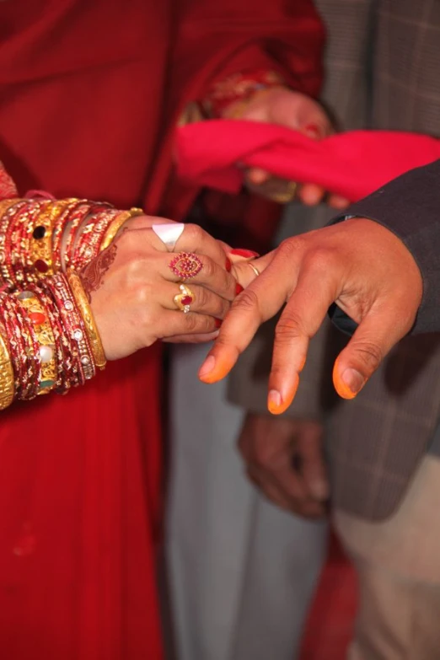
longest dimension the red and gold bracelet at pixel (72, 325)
62 millimeters
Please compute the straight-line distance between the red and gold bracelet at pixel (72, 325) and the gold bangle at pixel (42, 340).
19 millimeters
